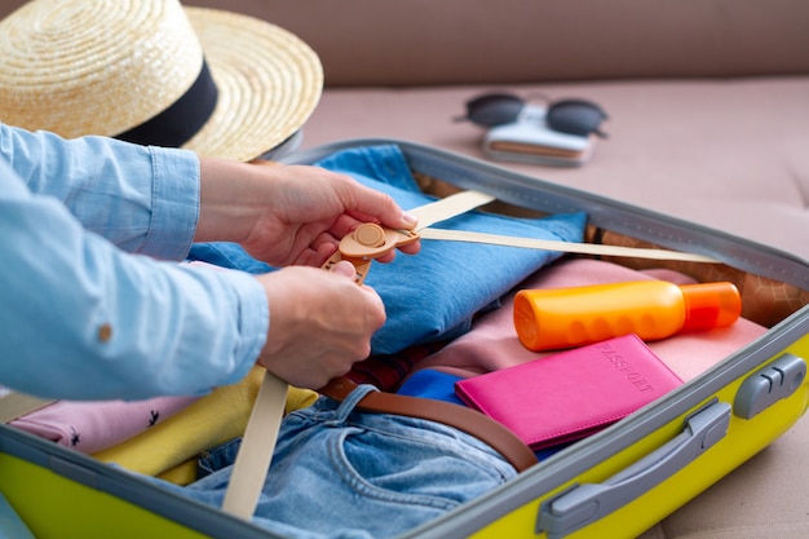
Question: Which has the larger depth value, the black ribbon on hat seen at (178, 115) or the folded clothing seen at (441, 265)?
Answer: The black ribbon on hat

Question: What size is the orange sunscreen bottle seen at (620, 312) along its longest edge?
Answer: About 0.16 m

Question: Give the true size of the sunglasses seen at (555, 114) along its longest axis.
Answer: About 0.15 m

